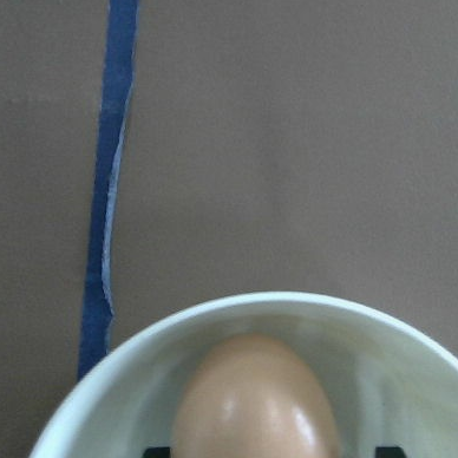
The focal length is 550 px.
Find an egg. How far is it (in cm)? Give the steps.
Position in the image: (253, 401)
Edge pixels: (183, 396), (326, 396)
Span in pixels = 326 − 183 = 143 px
Physical span ≈ 3.8 cm
Depth = focal length × physical span / span in pixels = 550 × 3.8 / 143 = 14.6 cm
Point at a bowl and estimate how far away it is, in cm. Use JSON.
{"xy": [400, 392], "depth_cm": 16.0}
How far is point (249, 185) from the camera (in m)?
0.178
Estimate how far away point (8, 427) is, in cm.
17.1
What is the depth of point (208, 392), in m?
0.141
